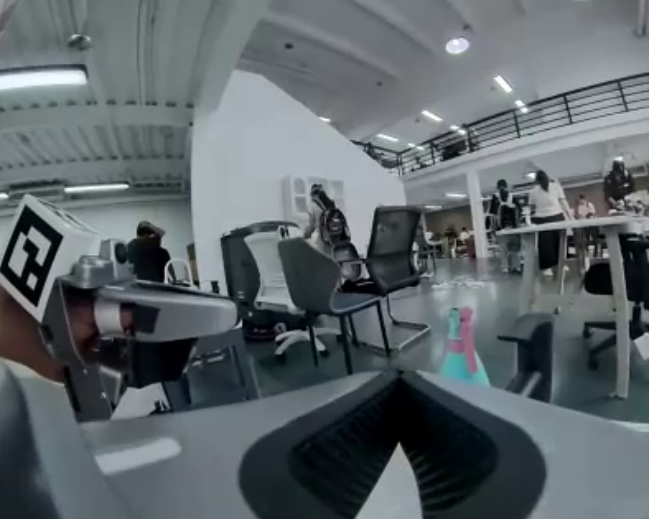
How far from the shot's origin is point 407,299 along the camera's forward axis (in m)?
2.97

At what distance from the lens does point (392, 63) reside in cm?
557.3

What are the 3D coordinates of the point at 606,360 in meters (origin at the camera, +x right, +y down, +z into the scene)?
(1.338, 0.538, 0.676)

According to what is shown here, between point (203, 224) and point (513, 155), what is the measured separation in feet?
18.77

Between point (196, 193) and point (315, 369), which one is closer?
point (315, 369)

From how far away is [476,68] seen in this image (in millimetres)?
4504

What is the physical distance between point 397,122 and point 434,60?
2.25 meters

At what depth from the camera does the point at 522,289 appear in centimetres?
84.0

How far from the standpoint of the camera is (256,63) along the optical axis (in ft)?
17.88

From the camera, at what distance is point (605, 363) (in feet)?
2.18

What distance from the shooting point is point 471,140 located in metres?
5.27

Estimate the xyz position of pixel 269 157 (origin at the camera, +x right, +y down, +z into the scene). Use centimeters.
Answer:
(-81.9, -141.6, 348.5)

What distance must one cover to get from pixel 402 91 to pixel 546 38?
4082 mm

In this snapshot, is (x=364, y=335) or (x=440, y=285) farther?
(x=440, y=285)

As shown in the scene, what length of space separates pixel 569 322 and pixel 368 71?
24.196 ft

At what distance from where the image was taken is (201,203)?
2.53m

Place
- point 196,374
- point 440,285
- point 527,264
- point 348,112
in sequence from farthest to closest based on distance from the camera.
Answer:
point 348,112, point 440,285, point 196,374, point 527,264
